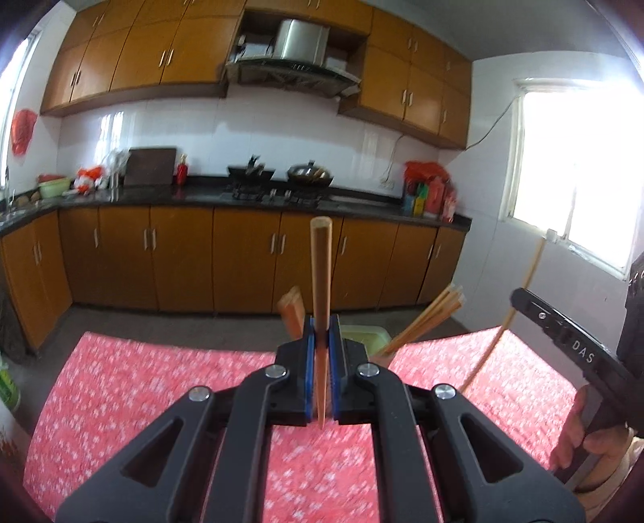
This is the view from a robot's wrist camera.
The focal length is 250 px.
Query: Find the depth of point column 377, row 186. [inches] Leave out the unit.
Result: 81.6
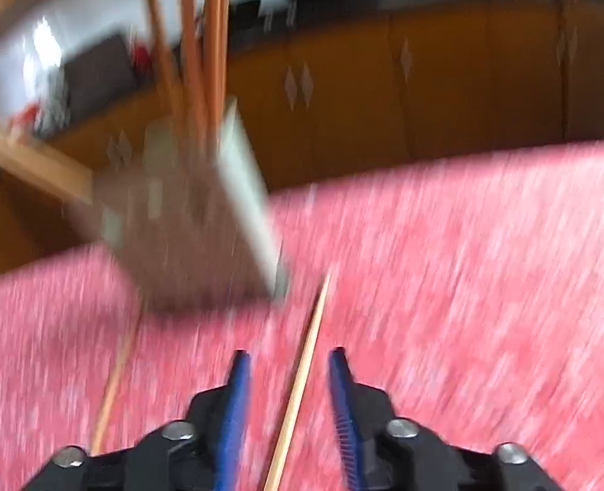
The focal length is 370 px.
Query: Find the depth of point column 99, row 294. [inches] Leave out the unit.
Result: 15.1
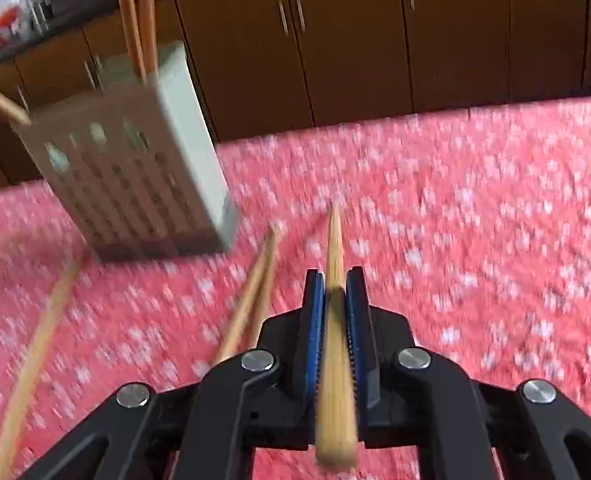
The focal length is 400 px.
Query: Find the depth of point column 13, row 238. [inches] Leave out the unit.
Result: 15.4
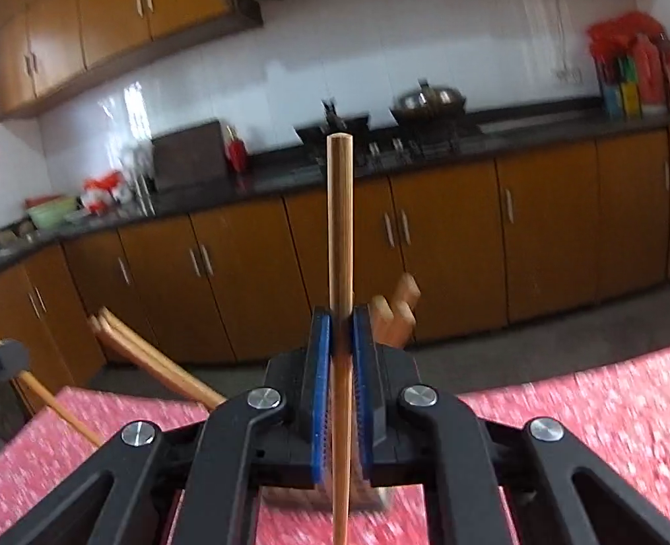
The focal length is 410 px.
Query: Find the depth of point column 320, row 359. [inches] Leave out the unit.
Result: 3.8
